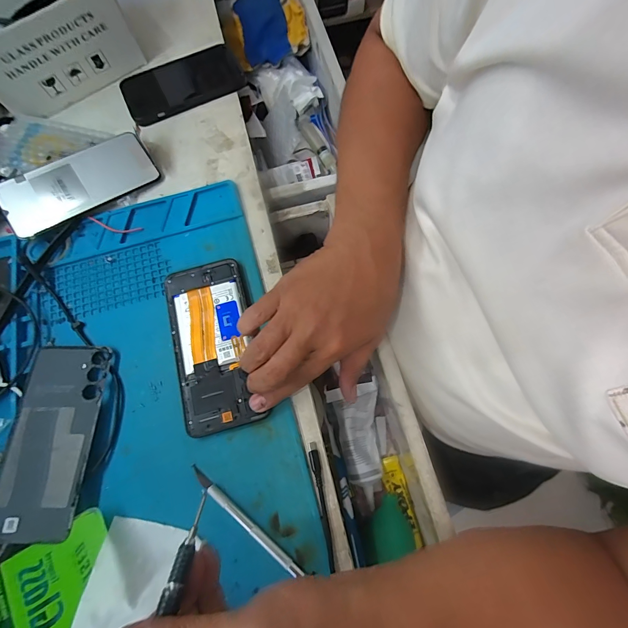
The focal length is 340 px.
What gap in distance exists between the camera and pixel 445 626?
19.7 cm

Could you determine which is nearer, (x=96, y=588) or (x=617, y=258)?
(x=617, y=258)

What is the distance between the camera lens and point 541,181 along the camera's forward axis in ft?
0.600

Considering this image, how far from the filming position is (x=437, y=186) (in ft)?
0.845

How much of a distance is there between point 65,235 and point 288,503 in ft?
1.176

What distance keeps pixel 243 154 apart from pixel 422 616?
0.441 meters

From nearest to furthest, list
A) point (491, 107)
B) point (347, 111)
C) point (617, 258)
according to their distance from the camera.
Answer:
point (617, 258)
point (491, 107)
point (347, 111)

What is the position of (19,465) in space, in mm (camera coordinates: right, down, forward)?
(-250, 128, 287)

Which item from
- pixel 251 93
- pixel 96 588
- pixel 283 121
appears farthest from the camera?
pixel 251 93

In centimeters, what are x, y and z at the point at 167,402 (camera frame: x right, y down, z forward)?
(-13.6, 8.2, 31.3)

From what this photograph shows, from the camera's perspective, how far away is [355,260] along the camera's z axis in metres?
0.266

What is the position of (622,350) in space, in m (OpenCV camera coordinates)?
(0.158, 0.019, 0.174)

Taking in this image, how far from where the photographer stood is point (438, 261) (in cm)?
27.8

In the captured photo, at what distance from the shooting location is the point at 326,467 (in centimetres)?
29.3

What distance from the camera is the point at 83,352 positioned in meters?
0.323

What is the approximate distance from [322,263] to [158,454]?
22.1 centimetres

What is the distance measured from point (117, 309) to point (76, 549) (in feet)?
0.673

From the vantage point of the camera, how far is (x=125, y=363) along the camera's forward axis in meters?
0.326

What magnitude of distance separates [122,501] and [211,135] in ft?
1.301

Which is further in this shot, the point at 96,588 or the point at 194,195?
the point at 194,195

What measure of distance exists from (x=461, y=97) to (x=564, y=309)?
0.159 m

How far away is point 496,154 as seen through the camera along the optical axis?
0.670 feet

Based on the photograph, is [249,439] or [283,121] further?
[283,121]
